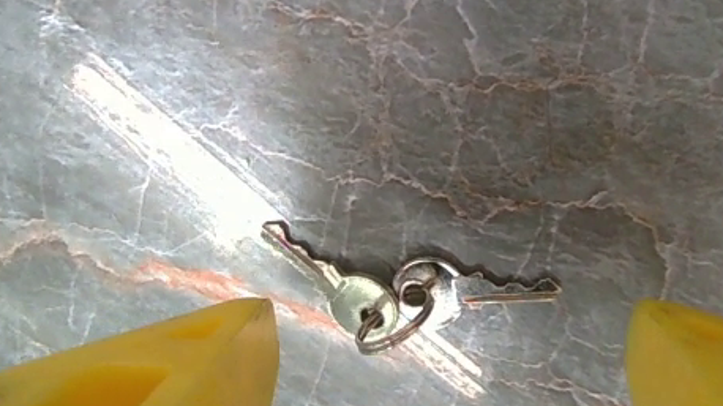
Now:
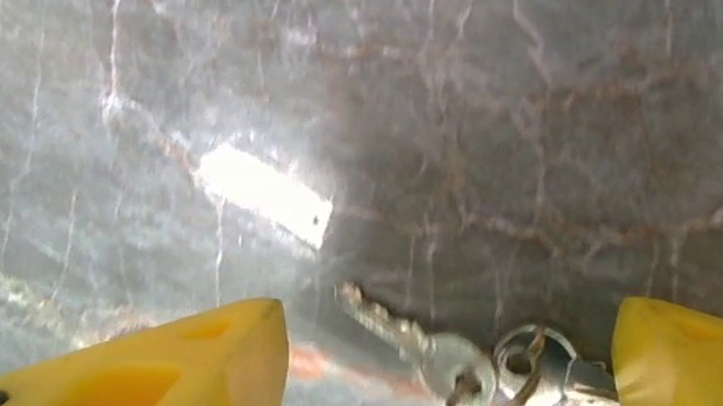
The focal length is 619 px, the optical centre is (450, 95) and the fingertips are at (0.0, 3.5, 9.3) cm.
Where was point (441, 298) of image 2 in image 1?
[353, 240]
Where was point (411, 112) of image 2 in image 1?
[352, 77]
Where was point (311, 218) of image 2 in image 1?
[244, 158]
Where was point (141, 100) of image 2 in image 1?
[85, 24]
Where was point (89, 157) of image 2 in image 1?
[18, 70]
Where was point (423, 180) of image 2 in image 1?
[353, 138]
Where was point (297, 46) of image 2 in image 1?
[254, 0]
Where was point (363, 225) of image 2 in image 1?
[292, 170]
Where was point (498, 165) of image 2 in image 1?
[421, 134]
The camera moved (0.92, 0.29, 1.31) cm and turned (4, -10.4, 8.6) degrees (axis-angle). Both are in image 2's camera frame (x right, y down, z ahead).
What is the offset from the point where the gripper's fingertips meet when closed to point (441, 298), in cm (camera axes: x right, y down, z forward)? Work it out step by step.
In image 1: (353, 240)
Lens distortion: small
Corrected for the turn = (353, 240) rotated by (-4, 10.4, -8.6) degrees = (491, 290)
Parallax in x = 491 - 441 = 50 px
Pixels from centre = 491 - 450 = 41 px
Depth = (focal length × move right - pixels from centre × move ahead) / parallax = (619 × 0.92 - 41 × 1.31) / 50 = (569.48 - 53.71) / 50 = 515.77 / 50 = 10.3 cm
Right of the camera = (x - centre x) × depth / focal length = (441 - 450) × 10.3 / 619 = -0.1 cm
Down from the camera = (y - centre y) × depth / focal length = (298 - 95) × 10.3 / 619 = 3.4 cm
Offset = (right, down, depth) - fingertips = (-0.1, 3.4, 10.3) - (0.0, 3.5, 9.3) = (-0.1, -0.1, 1.0) cm
Would closing now pinch that exact spot? maybe
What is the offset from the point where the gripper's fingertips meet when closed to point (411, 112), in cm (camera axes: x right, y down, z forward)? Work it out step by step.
In image 1: (352, 77)
Lens distortion: small
Corrected for the turn = (352, 77) rotated by (-4, 10.4, -8.6) degrees = (466, 126)
Parallax in x = 466 - 411 = 55 px
Pixels from centre = 466 - 450 = 16 px
Depth = (focal length × move right - pixels from centre × move ahead) / parallax = (619 × 0.92 - 16 × 1.31) / 55 = (569.48 - 20.96) / 55 = 548.52 / 55 = 10.0 cm
Right of the camera = (x - centre x) × depth / focal length = (411 - 450) × 10.0 / 619 = -0.6 cm
Down from the camera = (y - centre y) × depth / focal length = (112 - 95) × 10.0 / 619 = 0.3 cm
Offset = (right, down, depth) - fingertips = (-0.6, 0.3, 10.0) - (0.0, 3.5, 9.3) = (-0.6, -3.2, 0.7) cm
Would closing now pinch that exact spot? no
